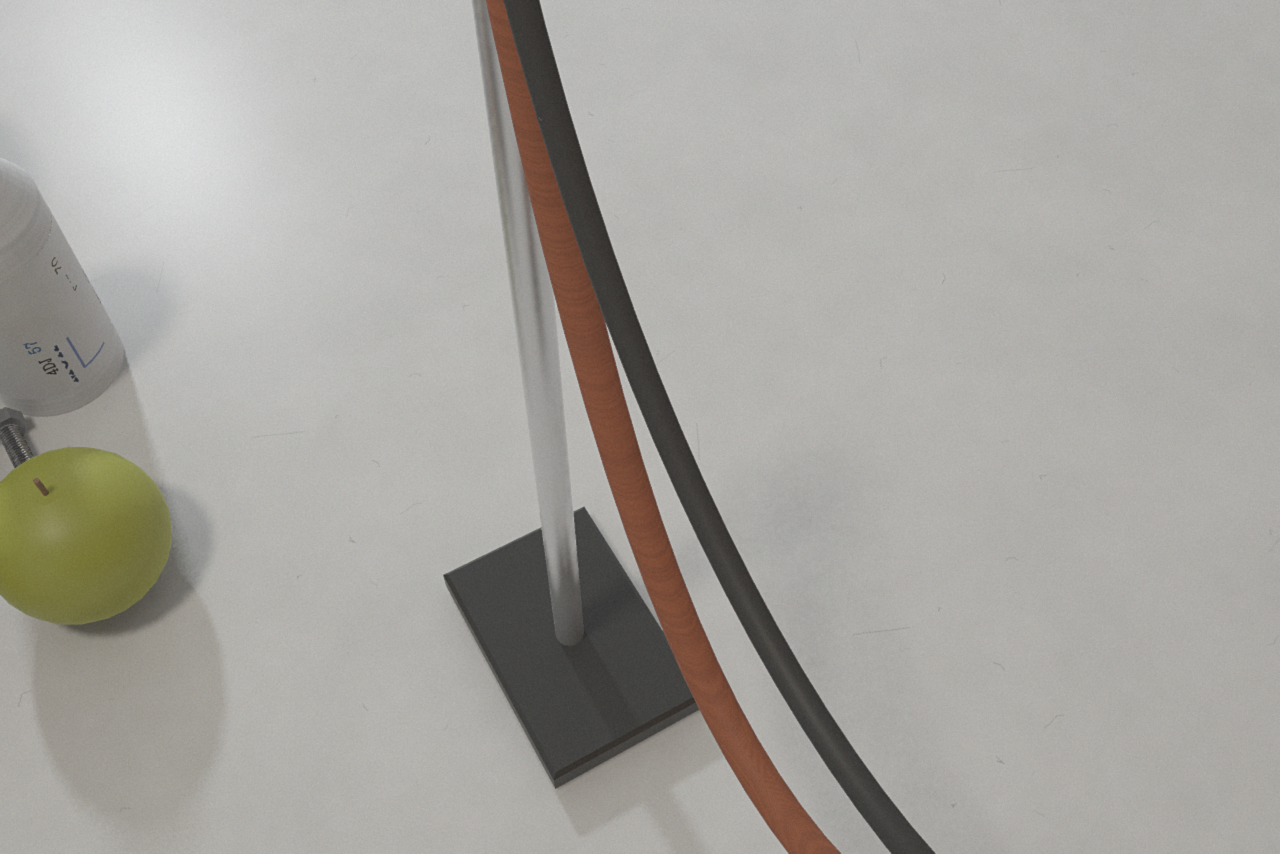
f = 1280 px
Tell me the distance from the camera to pixel <473, 520>. Give it in inches. Round it.
Answer: 24 inches
Tell which is farther away: pixel <265, 46> or pixel <273, 749>.
Answer: pixel <265, 46>
Looking at this photo, is pixel <35, 443> or pixel <367, 839> farther from where the picture was taken?
Answer: pixel <35, 443>
Does pixel <762, 682> sit beyond the 10 inches mark from the camera? Return a boolean.
Answer: true
What is the depth value of pixel <681, 248>, in inches? Round it.
Answer: 27 inches
Distance, pixel <265, 46> to pixel <35, 443>, in inches? Round it.
Answer: 12 inches
How far apart, point to point, are pixel <367, 839> and pixel <762, 682>, in inches? Round it.
Answer: 7 inches
